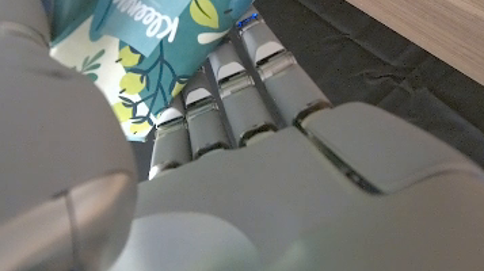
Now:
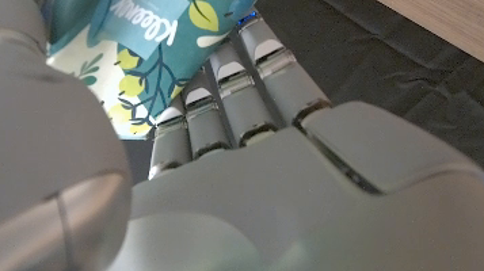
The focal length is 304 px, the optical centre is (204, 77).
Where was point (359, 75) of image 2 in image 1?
[332, 72]
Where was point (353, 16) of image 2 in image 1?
[326, 17]
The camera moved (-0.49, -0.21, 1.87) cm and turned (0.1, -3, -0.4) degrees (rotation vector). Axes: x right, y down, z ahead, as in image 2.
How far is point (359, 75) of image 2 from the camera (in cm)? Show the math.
In image 1: (332, 72)
Lens distortion: small
With the camera's turn undone = (332, 72) rotated by (-0.1, 3, 0.4) degrees = (351, 73)
Parallax in x = 351 - 359 = -8 px, too small to triangulate
Depth by eye ~ 52.3 cm
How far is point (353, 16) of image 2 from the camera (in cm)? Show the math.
In image 1: (326, 17)
Lens distortion: small, but non-square pixels can throw off triangulation
Depth by eye ~ 56.2 cm
